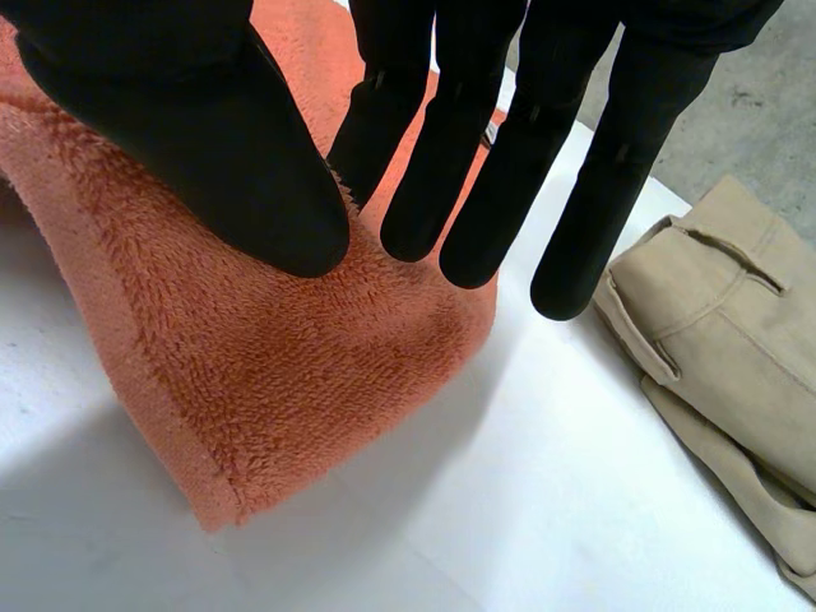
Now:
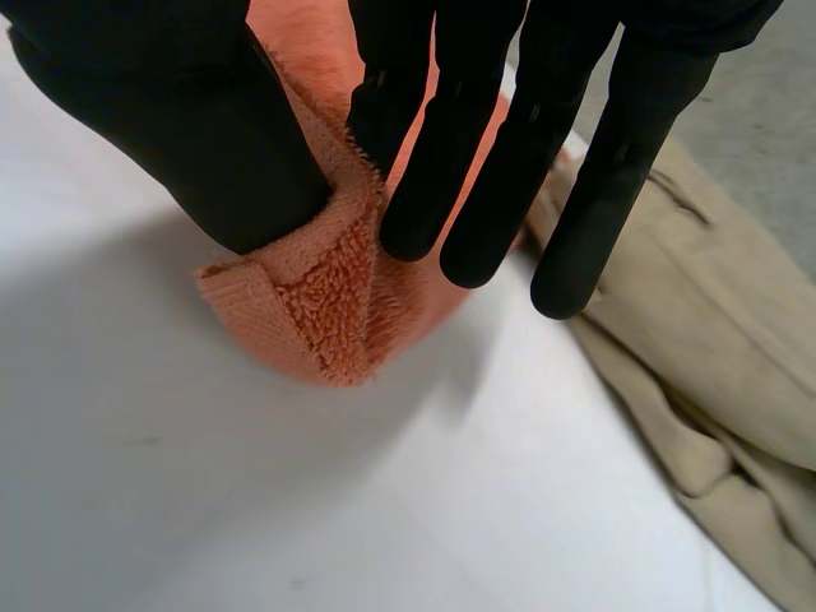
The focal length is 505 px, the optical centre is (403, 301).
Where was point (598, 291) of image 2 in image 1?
[676, 372]
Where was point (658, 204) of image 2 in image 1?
[728, 280]
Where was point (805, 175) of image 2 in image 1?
out of view
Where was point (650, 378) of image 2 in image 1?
[739, 452]
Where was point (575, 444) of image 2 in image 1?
[672, 534]
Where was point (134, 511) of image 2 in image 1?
out of view
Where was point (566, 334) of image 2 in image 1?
[647, 412]
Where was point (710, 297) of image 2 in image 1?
[795, 375]
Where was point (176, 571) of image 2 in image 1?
out of view
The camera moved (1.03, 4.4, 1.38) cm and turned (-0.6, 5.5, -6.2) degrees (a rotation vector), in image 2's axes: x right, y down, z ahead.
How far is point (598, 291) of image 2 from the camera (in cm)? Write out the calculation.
In image 1: (676, 372)
Lens distortion: small
With the camera's turn undone = (676, 372) rotated by (0.6, -5.5, 6.2) degrees = (608, 389)
Disparity in y = 389 − 291 = 98 px
Pixels from centre = 389 − 301 = 88 px
Depth = (focal length × move down − pixels from centre × move ahead) ÷ disparity = (505 × 4.4 − 88 × 1.38) ÷ 98 = (2222 − 121.44) ÷ 98 = 2100.56 ÷ 98 = 21.4 cm
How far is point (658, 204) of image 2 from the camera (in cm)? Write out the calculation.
In image 1: (728, 280)
Lens distortion: small
With the camera's turn undone = (728, 280) rotated by (0.6, -5.5, 6.2) degrees = (664, 307)
Disparity in y = 307 − 204 = 103 px
Pixels from centre = 307 − 301 = 6 px
Depth = (focal length × move down − pixels from centre × move ahead) ÷ disparity = (505 × 4.4 − 6 × 1.38) ÷ 103 = (2222 − 8.28) ÷ 103 = 2213.72 ÷ 103 = 21.5 cm
